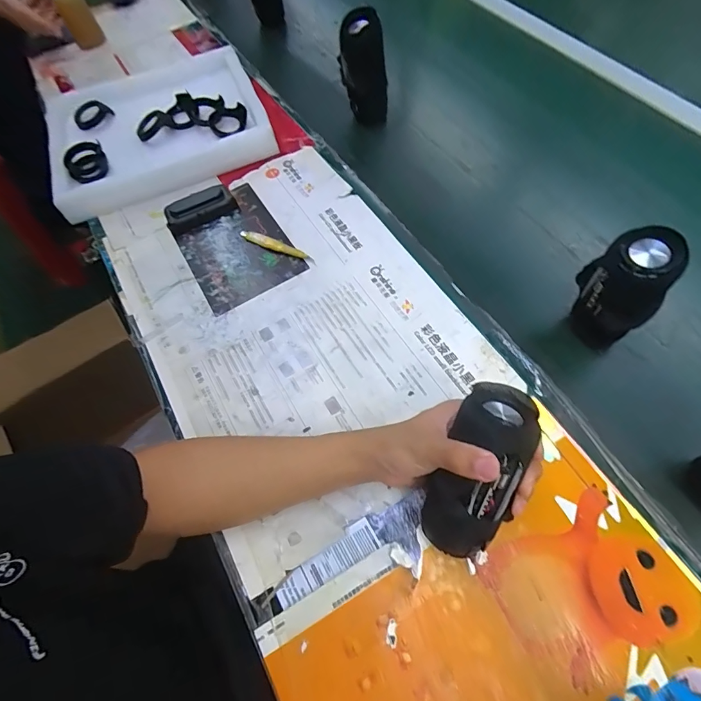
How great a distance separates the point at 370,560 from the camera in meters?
0.40

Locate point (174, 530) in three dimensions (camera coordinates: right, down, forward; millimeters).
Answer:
(-168, 172, 387)

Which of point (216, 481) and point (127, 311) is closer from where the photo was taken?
point (216, 481)

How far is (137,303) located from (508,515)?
524mm

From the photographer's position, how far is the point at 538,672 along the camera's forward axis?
349 mm

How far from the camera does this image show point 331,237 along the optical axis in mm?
590

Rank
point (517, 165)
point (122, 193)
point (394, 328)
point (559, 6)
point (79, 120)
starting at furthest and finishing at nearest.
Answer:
point (517, 165)
point (559, 6)
point (79, 120)
point (122, 193)
point (394, 328)

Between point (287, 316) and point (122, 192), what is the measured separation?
362 mm

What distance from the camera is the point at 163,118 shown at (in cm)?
71.6

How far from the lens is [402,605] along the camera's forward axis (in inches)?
14.85

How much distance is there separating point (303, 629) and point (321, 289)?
38.7cm

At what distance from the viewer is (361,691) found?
35.3 cm

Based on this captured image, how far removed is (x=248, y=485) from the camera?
0.40 meters

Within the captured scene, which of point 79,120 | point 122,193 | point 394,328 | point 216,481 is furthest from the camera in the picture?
point 79,120

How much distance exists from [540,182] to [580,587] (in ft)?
4.76

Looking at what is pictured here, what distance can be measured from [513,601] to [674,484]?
21.9 centimetres

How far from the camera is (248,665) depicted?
431mm

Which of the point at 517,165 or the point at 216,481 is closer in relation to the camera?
the point at 216,481

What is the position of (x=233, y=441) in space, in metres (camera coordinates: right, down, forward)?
(-0.119, 0.093, 0.412)

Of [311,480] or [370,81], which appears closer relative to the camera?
[311,480]

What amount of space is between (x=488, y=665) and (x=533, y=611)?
0.06 m

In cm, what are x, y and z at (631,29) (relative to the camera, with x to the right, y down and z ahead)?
(79.9, -91.1, 114.8)

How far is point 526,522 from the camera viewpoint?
0.40 metres
